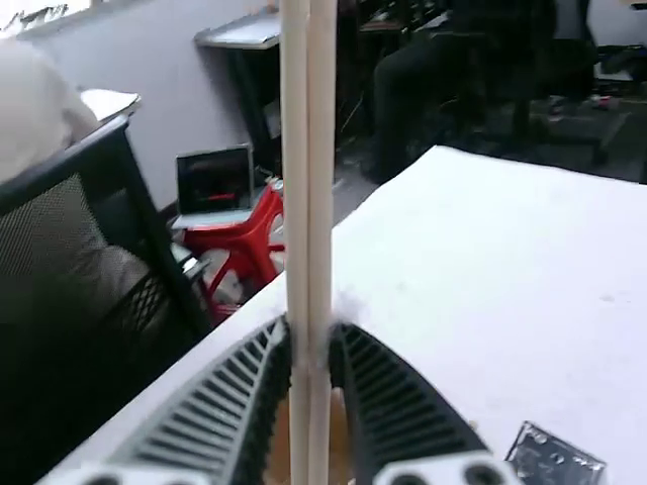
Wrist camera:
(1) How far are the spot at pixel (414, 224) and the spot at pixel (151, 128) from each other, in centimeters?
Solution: roughly 176.8cm
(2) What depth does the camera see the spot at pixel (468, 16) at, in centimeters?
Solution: roughly 161.0cm
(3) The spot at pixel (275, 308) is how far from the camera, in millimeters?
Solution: roughly 567mm
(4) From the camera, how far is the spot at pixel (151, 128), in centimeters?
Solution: roughly 206.3cm
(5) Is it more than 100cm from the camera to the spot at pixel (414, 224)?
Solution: no
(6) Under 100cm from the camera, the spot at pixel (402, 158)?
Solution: no
